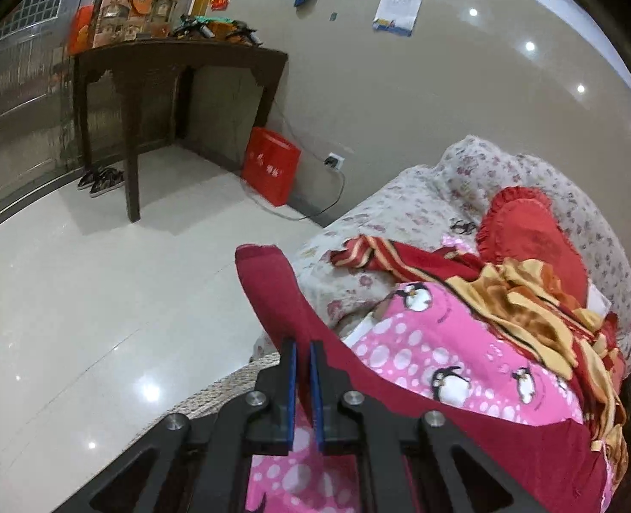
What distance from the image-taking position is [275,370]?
0.296 ft

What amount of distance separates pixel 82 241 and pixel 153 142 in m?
1.07

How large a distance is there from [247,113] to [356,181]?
0.74 metres

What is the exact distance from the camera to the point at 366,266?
0.36 meters

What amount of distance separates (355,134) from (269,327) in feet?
4.00

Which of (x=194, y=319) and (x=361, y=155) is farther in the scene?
(x=361, y=155)

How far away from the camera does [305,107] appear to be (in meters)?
1.21

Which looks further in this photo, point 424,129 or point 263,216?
point 263,216

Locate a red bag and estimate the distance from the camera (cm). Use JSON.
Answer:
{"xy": [271, 166], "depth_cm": 127.9}

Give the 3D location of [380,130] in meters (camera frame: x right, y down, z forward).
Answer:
(0.302, -0.580, 1.077)

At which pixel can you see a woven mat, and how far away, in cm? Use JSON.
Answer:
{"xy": [224, 389], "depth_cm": 19.7}

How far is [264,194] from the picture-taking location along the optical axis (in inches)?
54.16

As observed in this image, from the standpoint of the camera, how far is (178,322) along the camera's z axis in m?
0.74

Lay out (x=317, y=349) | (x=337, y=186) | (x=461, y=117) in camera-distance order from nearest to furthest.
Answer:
(x=317, y=349), (x=461, y=117), (x=337, y=186)

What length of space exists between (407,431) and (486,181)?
82.2 centimetres

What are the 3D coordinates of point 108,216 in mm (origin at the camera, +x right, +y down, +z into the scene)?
(-945, -212, 925)

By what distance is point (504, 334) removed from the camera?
26.5 cm

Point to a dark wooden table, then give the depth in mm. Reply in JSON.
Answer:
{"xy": [184, 104], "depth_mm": 1507}

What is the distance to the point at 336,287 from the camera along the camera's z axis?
13.07 inches

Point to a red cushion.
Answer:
(532, 239)

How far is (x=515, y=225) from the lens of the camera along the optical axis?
0.56 m
